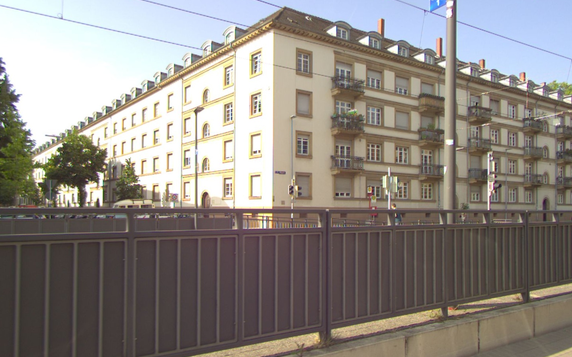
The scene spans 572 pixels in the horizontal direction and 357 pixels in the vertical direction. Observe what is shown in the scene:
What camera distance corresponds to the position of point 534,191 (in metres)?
51.4

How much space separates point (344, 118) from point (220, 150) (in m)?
11.1

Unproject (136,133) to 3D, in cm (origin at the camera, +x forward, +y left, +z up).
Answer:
(4903, 1924, 565)

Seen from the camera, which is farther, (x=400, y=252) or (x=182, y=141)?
(x=182, y=141)

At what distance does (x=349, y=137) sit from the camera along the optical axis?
3445cm

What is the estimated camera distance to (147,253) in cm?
1063

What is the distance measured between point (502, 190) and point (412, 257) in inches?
1953

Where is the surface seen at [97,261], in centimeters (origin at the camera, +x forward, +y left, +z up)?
(963, 488, -207)

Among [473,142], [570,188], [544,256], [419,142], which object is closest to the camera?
[544,256]

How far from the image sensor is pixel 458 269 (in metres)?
3.89

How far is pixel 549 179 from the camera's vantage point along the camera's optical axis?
2115 inches

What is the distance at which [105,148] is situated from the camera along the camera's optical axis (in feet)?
195

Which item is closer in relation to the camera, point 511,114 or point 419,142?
point 419,142

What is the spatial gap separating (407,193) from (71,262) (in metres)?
33.4

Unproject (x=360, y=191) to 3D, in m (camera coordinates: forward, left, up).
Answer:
(34.81, -6.44, -1.14)

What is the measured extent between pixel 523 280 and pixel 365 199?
30.9m

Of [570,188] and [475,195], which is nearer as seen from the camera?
[475,195]

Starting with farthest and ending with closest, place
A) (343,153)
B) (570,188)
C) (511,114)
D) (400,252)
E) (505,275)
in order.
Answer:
(570,188)
(511,114)
(343,153)
(505,275)
(400,252)

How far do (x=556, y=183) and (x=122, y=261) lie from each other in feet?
192

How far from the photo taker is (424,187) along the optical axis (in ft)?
131

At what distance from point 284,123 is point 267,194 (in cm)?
547

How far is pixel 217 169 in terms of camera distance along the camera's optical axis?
3482 cm

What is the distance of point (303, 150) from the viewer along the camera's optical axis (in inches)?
1250
